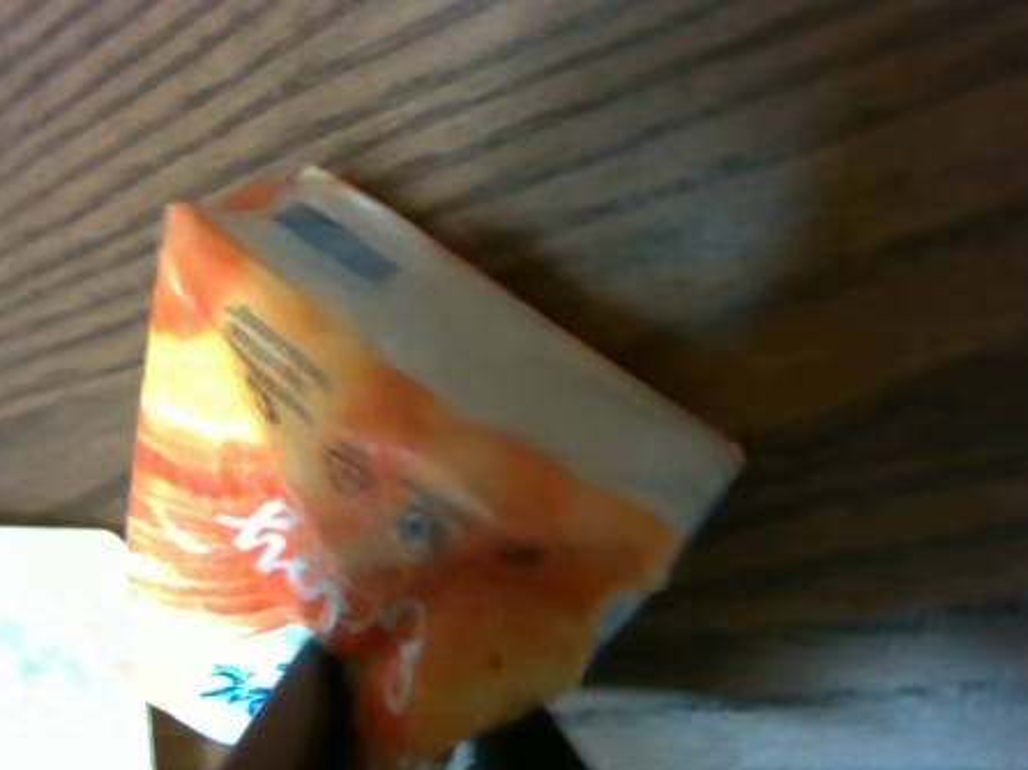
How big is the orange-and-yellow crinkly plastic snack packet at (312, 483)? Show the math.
Actual size ≈ 5.4 cm
Edges: (145, 370), (582, 667)
Apparent size = √((582 − 145)² + (667 − 370)²) = 528 px
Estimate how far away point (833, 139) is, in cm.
6.5
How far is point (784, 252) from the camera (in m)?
0.070
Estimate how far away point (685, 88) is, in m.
0.069
